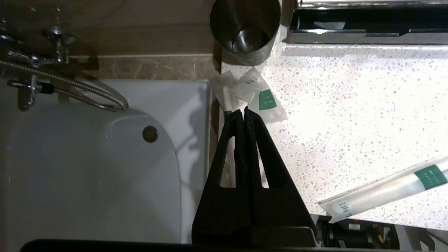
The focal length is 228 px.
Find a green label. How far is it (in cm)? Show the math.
Location: (430, 177)
Edge pixels: (427, 167), (434, 186)
Size in the image = √((434 - 427)² + (186 - 167)²) = 20 px
Actual size ≈ 2.6 cm
Distance = focal length · actual size / size in the image = 228 · 2.6 / 20 = 29.6 cm
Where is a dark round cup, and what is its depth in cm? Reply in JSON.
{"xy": [245, 27], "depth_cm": 34.5}
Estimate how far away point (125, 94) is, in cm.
65.2
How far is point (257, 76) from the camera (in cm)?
34.3
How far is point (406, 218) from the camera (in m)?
0.324
